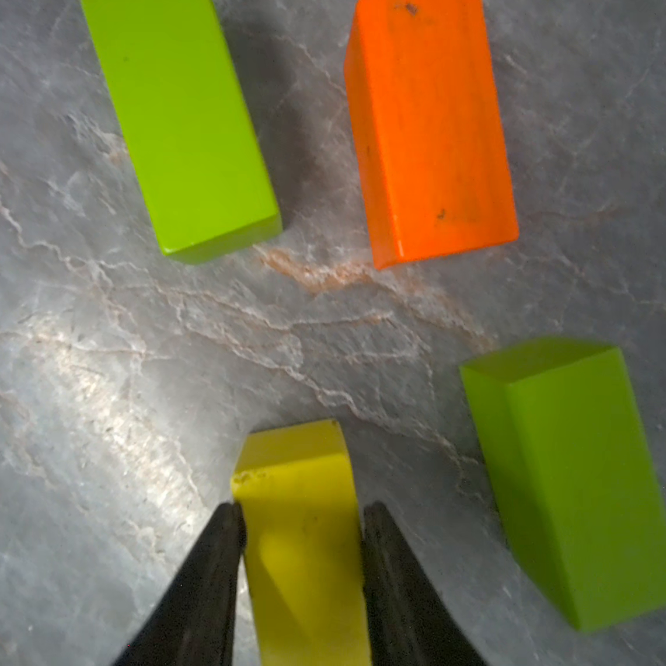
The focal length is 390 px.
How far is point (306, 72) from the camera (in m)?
0.122
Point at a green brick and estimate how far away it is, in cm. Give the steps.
Pixel: (181, 118)
Endpoints: (122, 133), (242, 94)
Span in pixels = sqrt((242 - 122)^2 + (133 - 94)^2) = 126 px
True span ≈ 2.9 cm
Distance from the camera = focal length * true span / span in pixels = 390 * 2.9 / 126 = 9.0 cm
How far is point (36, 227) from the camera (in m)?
0.121
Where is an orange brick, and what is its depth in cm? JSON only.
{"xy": [428, 124], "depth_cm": 9.3}
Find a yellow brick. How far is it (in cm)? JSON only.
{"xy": [294, 456], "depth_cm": 9.5}
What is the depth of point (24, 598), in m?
0.122
